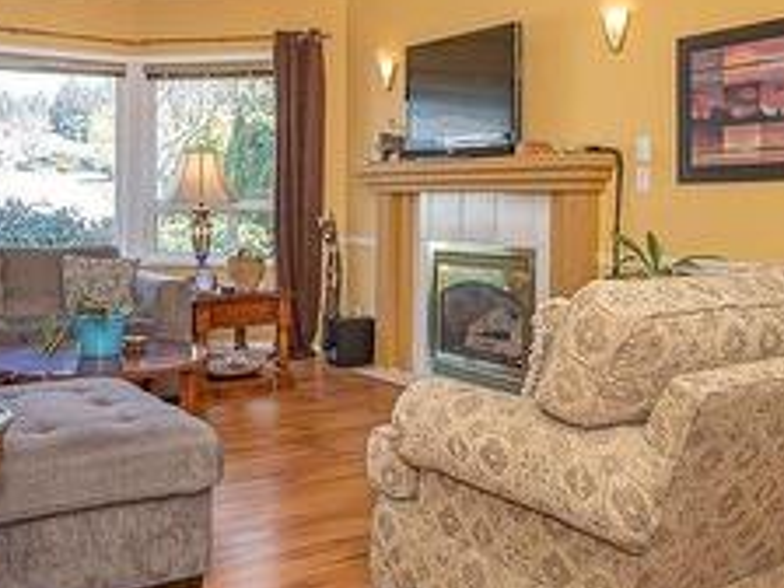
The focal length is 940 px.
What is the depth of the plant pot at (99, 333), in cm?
396.0
